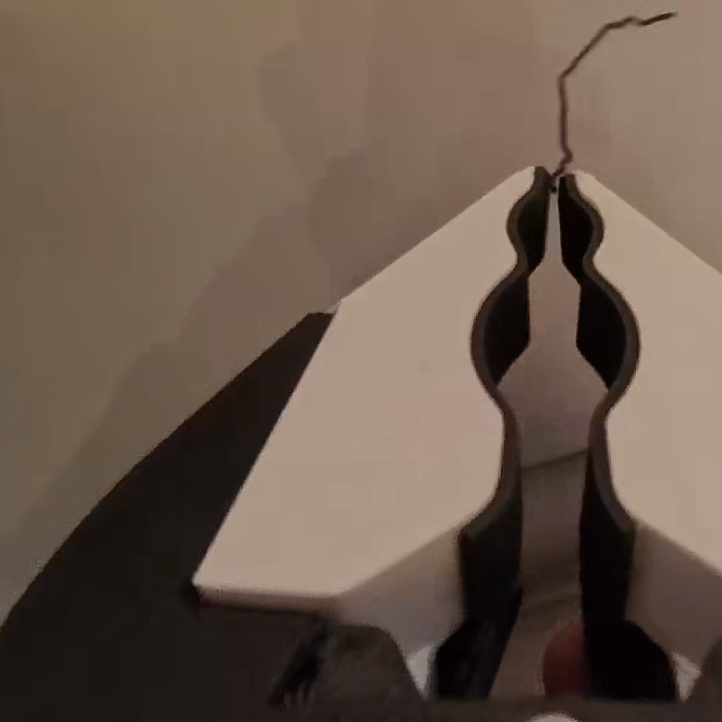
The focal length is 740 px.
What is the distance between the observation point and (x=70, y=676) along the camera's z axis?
0.070 meters

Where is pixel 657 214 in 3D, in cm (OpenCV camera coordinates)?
(7.8, -3.9, 18.1)

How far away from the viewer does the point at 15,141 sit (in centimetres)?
24.9

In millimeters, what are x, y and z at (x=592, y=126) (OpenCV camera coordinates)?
(63, -65, 191)

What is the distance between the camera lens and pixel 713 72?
0.595 feet

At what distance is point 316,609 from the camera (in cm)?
7.0

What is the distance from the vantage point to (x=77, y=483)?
0.723 ft

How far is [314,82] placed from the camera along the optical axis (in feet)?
0.726

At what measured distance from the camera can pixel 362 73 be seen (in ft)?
0.712

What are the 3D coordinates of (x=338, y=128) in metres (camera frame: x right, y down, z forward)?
(-0.005, -0.068, 0.216)

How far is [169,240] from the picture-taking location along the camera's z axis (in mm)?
226

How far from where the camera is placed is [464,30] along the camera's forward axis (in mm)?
209
